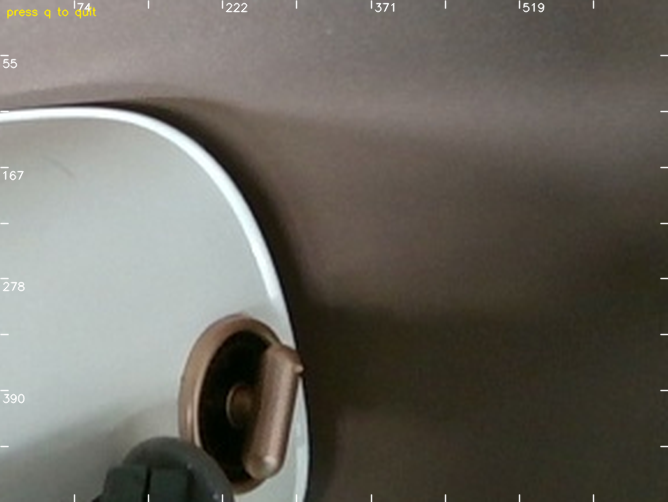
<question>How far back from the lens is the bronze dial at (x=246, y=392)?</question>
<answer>~20.3 cm</answer>
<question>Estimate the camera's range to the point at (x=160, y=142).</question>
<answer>~21.6 cm</answer>
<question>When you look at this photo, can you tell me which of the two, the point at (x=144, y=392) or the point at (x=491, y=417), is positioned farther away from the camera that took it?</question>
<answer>the point at (x=491, y=417)</answer>
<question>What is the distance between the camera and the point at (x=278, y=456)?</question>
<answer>~20.0 cm</answer>
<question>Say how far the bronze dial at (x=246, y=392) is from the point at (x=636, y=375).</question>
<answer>~8.4 cm</answer>
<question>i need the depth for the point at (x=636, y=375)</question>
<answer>~20.2 cm</answer>
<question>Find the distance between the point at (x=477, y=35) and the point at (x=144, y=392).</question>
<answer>~10.2 cm</answer>
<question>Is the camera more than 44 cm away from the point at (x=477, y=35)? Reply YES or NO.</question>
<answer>NO</answer>
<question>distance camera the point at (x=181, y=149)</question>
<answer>~21.7 cm</answer>
